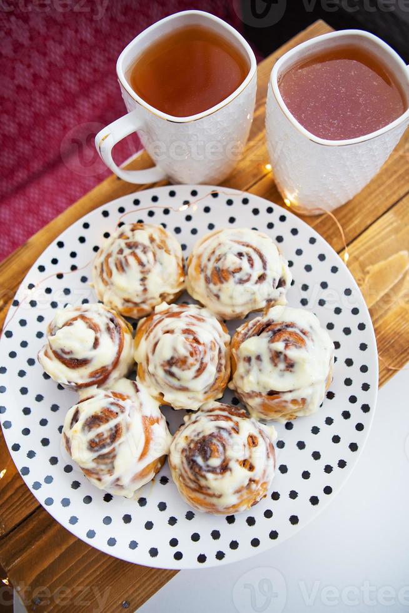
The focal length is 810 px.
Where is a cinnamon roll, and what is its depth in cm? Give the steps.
Location: (117, 438)
Opposite edges: (104, 390), (132, 496)
Size in pixels = sqrt((132 - 104)^2 + (496 - 390)^2) = 110 px
Real size ≈ 7.3 cm
Depth = focal length * real size / size in pixels = 810 * 7.3 / 110 = 53.8 cm
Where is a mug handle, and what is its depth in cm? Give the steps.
Location: (115, 137)
Opposite edges: (111, 123), (142, 182)
Size in pixels = sqrt((142 - 111)^2 + (182 - 123)^2) = 67 px
Real size ≈ 4.6 cm
Depth = focal length * real size / size in pixels = 810 * 4.6 / 67 = 55.6 cm
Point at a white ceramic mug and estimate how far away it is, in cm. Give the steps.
Location: (182, 134)
Opposite edges: (159, 179), (217, 18)
Size in pixels = sqrt((217 - 159)^2 + (179 - 18)^2) = 171 px
Real size ≈ 11.7 cm
Depth = focal length * real size / size in pixels = 810 * 11.7 / 171 = 55.4 cm
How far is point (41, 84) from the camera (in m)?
0.743
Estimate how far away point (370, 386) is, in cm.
56.6
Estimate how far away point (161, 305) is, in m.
0.572
